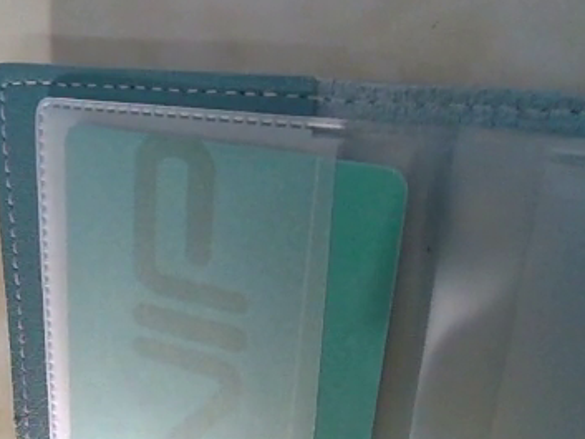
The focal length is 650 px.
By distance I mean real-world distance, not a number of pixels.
how far between pixel <438, 108> and pixel <72, 269>
about 6.3 cm

What's the camera depth reading for pixel <454, 47>?
about 8.6 cm

Say the depth of pixel <199, 35>.
about 10.0 cm

Are the camera and pixel <72, 269> separated by more than 20 cm? (yes/no)
no

What's the range from the camera to pixel <297, 342>?
about 9.2 cm

Camera-to-pixel <517, 199> range?
about 7.9 cm

